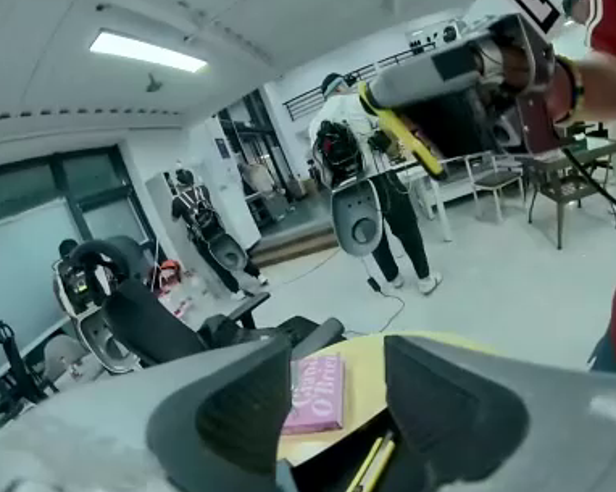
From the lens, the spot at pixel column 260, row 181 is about 5129 millimetres away.
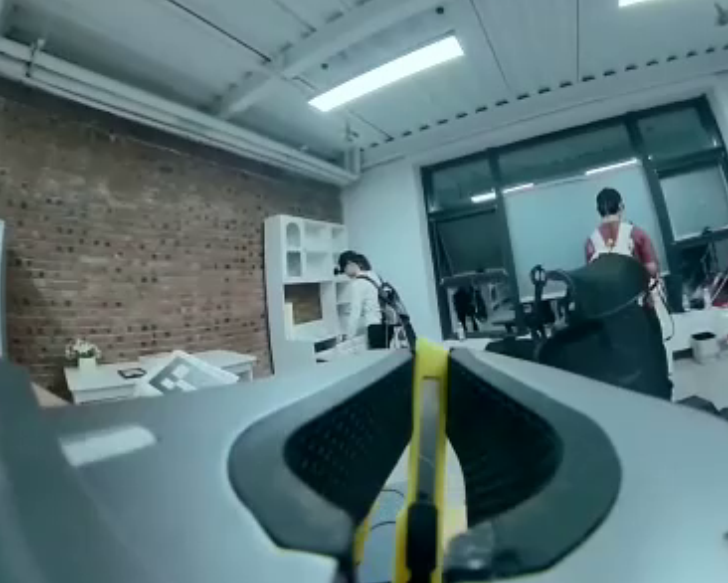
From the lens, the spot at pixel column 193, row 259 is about 2500 millimetres away.
